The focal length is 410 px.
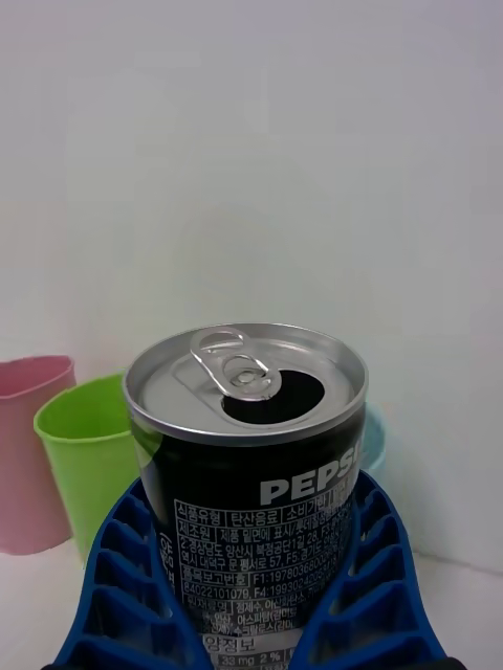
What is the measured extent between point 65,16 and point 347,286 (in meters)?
0.464

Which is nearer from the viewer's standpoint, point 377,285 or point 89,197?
point 377,285

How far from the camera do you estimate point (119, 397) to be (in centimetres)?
51.0

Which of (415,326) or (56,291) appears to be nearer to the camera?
(415,326)

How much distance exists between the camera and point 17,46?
53.0cm

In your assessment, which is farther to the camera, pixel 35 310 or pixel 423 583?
pixel 35 310

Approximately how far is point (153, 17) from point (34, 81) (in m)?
0.205

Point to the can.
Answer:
[252, 493]

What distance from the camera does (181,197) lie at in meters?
0.483

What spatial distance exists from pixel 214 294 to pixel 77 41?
346 millimetres

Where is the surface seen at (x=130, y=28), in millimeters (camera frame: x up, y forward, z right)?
(345, 452, -130)

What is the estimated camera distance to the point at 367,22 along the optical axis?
1.143 ft

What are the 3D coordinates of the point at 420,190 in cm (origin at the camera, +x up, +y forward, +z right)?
(13.2, 36.4, 15.5)

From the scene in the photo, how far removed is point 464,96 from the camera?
0.332 meters

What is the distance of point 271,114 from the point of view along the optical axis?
408mm

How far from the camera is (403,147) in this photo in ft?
1.187

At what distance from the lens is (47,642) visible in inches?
16.32

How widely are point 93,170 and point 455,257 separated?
44.5 cm
